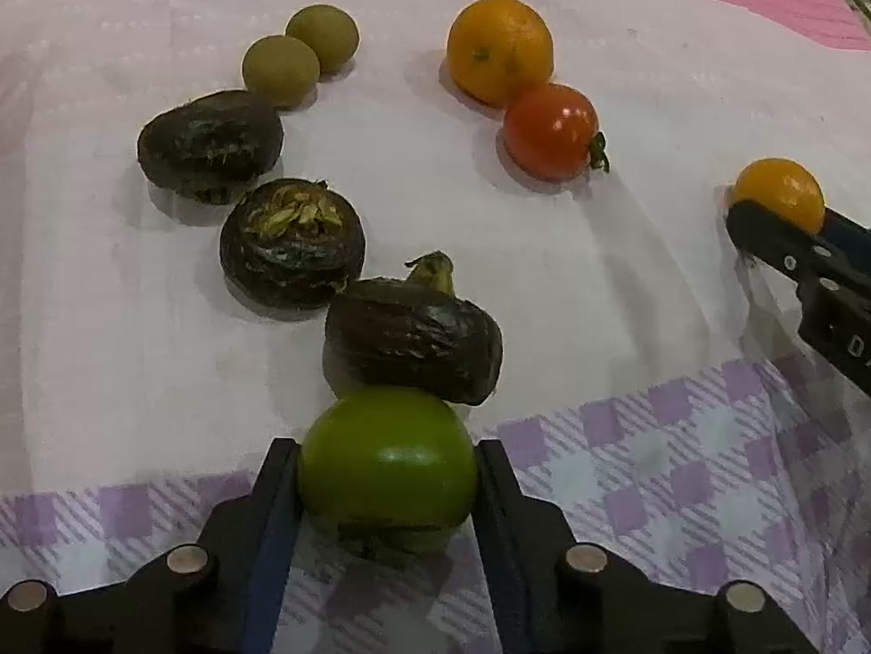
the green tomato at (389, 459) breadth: 3.5 cm
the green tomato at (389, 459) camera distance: 9.9 cm
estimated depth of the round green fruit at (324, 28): 16.5 cm
